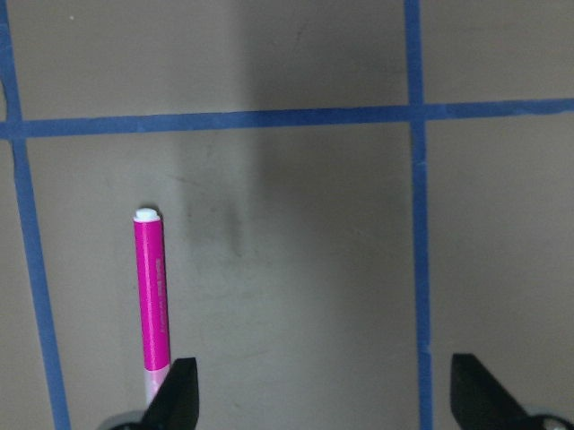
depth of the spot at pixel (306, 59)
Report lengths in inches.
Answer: Roughly 9.7in from the viewpoint.
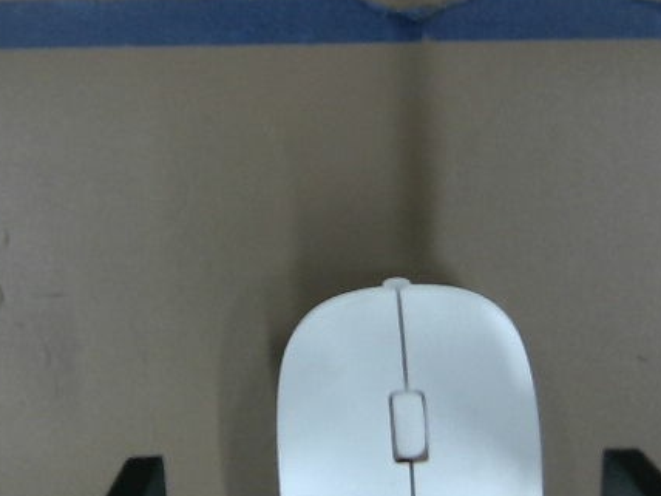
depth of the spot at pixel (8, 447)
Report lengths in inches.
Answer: Roughly 7.2in from the viewpoint.
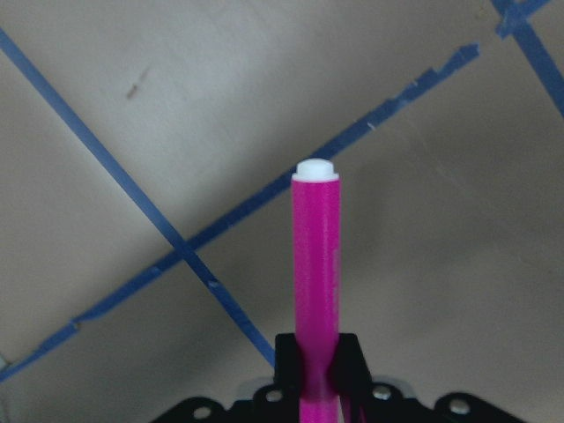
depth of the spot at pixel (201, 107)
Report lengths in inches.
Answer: Roughly 9.3in from the viewpoint.
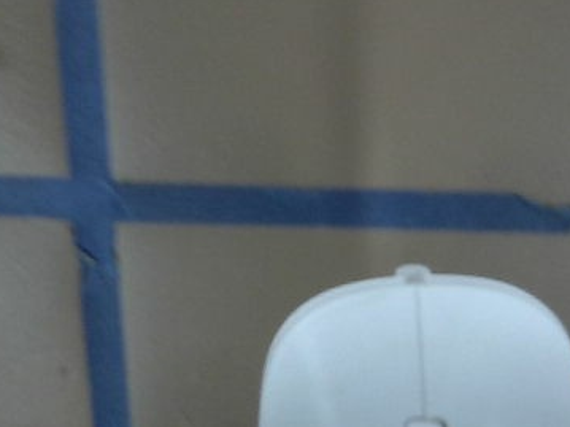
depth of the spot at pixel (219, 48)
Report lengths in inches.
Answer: Roughly 6.8in from the viewpoint.
